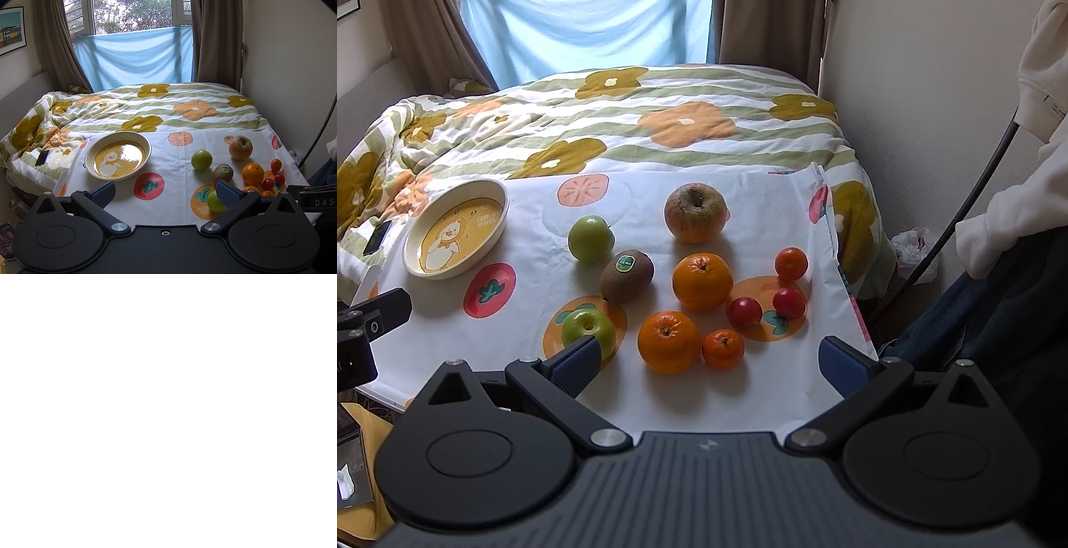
The estimated distance from the white fruit-print cloth seen at 169,147 to the dark phone seen at 42,158 is 80.1 centimetres.
As far as I can tell, the spot at pixel 199,269 is 3.9 centimetres from the camera.
From where the picture was taken, the flowered quilt seen at 147,105 is about 111.6 centimetres away.
From the camera's viewpoint, the closer of the dark phone seen at 42,158 and the white fruit-print cloth seen at 169,147 is the white fruit-print cloth.
Out of the spot at pixel 62,190 and the spot at pixel 243,113, the one further from the camera is the spot at pixel 243,113.
The distance of the spot at pixel 199,269 from the flowered quilt seen at 147,105 is about 113.7 centimetres.
